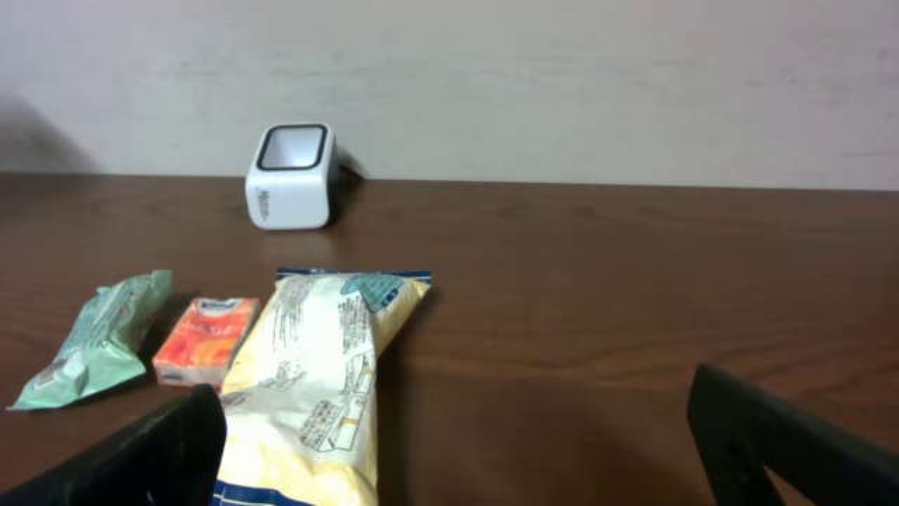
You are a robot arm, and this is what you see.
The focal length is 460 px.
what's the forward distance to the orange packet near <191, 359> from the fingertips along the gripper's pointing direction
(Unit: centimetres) Around 16.9 cm
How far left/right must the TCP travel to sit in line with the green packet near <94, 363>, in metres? Left by 0.231 m
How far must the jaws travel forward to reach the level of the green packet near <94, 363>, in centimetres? Around 16.5 cm
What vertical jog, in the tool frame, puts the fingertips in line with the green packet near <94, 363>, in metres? Down by 0.119 m
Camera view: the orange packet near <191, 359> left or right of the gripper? Left
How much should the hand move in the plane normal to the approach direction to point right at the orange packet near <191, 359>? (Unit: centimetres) Left by 16.8 cm / down by 11.8 cm
